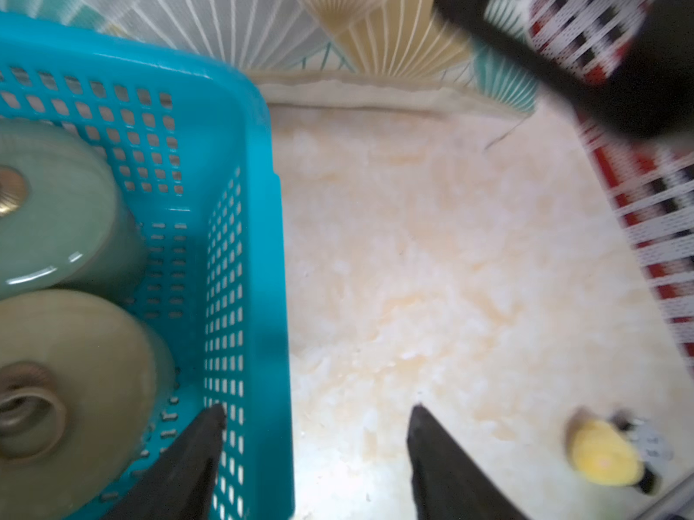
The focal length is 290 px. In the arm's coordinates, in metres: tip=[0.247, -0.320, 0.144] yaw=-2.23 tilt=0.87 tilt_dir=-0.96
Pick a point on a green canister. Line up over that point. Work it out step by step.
Green canister: at (10, 215)
Spot straight below the gripper: (288, 411)
Gap right in the picture ≈ -0.114 m
Gap up in the picture ≈ 0.069 m
Picture right, in the arm's axes = (cos(yaw), sin(yaw)) = (cos(-2.23), sin(-2.23)) = (-0.612, -0.790)
Picture up, in the arm's axes = (-sin(yaw), cos(yaw)) = (0.790, -0.612)
Move = gap right × picture right + gap up × picture up = -0.114 × (-0.612, -0.790) + 0.069 × (0.790, -0.612) = (0.124, 0.048) m
Goal = tip + move = (0.247, -0.320) + (0.124, 0.048) = (0.371, -0.272) m
Distance to move = √(0.124² + 0.048²) = 0.133 m
Lined up before moving (within 0.02 m)? 0.133 ≥ 0.02, so no
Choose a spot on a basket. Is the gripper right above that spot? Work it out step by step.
Basket: at (169, 114)
Spot straight below the gripper: (288, 411)
Gap right in the picture ≈ -0.068 m
Gap up in the picture ≈ 0.146 m
Picture right, in the arm's axes = (cos(yaw), sin(yaw)) = (cos(-2.23), sin(-2.23)) = (-0.612, -0.790)
Picture up, in the arm's axes = (-sin(yaw), cos(yaw)) = (0.790, -0.612)
Move = gap right × picture right + gap up × picture up = -0.068 × (-0.612, -0.790) + 0.146 × (0.790, -0.612) = (0.157, -0.036) m
Goal = tip + move = (0.247, -0.320) + (0.157, -0.036) = (0.404, -0.356) m
Distance to move = √(0.157² + (-0.036)²) = 0.161 m
Lined up (within 0.02 m)? 0.161 ≥ 0.02, so no
